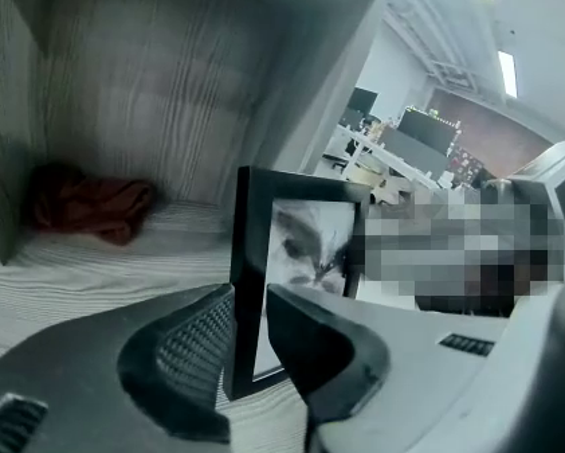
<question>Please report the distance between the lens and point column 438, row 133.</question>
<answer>approximately 1632 millimetres</answer>
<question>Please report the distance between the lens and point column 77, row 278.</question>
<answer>approximately 128 millimetres</answer>
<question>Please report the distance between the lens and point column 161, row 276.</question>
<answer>approximately 178 millimetres</answer>
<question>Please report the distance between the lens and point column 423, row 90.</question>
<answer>approximately 3422 millimetres</answer>
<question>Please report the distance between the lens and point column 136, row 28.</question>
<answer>approximately 101 millimetres</answer>
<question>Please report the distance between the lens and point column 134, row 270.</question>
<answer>approximately 167 millimetres</answer>
